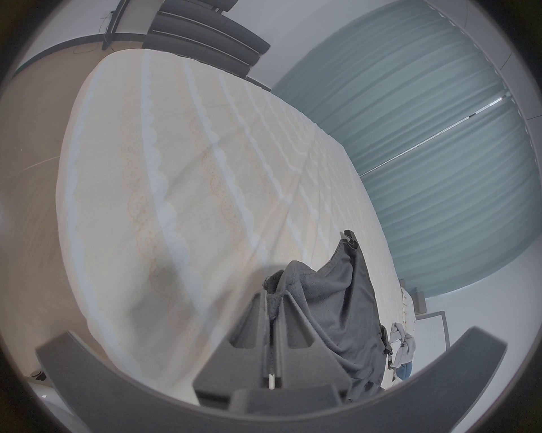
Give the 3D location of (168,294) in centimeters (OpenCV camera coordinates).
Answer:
(-7.2, 5.6, 8.3)

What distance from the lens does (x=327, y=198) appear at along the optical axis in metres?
0.334

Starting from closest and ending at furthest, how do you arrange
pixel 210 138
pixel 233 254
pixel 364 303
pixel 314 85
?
1. pixel 233 254
2. pixel 210 138
3. pixel 364 303
4. pixel 314 85

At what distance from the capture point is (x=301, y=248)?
20.1 cm

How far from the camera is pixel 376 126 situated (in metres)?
1.096

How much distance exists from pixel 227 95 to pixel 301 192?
23.0cm

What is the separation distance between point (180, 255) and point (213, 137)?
0.145 meters

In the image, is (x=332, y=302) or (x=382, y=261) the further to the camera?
(x=382, y=261)

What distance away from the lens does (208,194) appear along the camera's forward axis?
0.440 feet

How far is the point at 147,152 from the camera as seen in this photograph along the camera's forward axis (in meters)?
0.102

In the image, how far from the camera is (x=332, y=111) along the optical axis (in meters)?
1.318

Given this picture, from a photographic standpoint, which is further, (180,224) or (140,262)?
(180,224)

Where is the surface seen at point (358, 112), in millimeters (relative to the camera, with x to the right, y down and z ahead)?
(898, -1058, 1163)

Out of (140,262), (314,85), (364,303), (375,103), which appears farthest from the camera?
(314,85)

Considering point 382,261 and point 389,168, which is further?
point 389,168

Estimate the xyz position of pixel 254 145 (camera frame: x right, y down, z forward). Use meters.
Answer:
(-0.025, -0.111, 0.215)

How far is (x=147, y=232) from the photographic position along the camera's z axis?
87 mm

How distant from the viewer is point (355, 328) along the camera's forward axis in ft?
0.722

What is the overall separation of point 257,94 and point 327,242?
391 millimetres

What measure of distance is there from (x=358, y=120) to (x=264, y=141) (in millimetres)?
1561

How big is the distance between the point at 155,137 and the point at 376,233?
3.132 feet

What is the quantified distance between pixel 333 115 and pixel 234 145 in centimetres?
169.1

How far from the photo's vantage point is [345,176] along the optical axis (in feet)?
2.038
